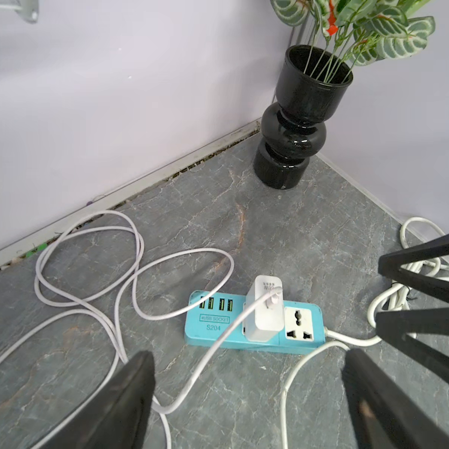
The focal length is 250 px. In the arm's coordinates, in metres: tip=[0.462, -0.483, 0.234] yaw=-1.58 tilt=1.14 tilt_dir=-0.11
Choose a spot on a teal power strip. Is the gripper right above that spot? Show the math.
Teal power strip: pixel (210, 318)
Going straight down, the gripper lands at: (204, 405)
Offset right in the image ~ -0.003 m
Offset up in the image ~ 0.071 m
Image right, in the arm's axes = (cos(yaw), sin(yaw)) = (cos(-1.58), sin(-1.58)) = (-0.009, -1.000)
Image up, in the arm's axes = (-sin(yaw), cos(yaw)) = (1.000, -0.009)
Move = offset right * image right + offset up * image up = -0.003 * (-0.009, -1.000) + 0.071 * (1.000, -0.009) = (0.071, 0.002) m
Target = tip + move = (0.462, -0.483) + (0.071, 0.002) = (0.533, -0.481) m
Distance to move = sqrt(0.071**2 + 0.002**2) = 0.071 m
Lined up (within 0.02 m)? 0.071 >= 0.02, so no
